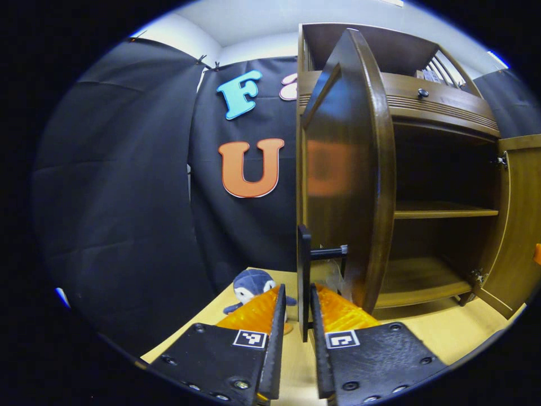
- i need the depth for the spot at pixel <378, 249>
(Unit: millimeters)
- 99 mm
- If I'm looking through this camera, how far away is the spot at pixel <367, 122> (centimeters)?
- 9.7 cm
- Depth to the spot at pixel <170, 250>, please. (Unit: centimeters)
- 67.6 cm
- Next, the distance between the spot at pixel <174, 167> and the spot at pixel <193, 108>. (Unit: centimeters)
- 36.3 cm
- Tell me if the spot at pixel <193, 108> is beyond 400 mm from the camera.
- yep
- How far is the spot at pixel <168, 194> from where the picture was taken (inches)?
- 26.9 in
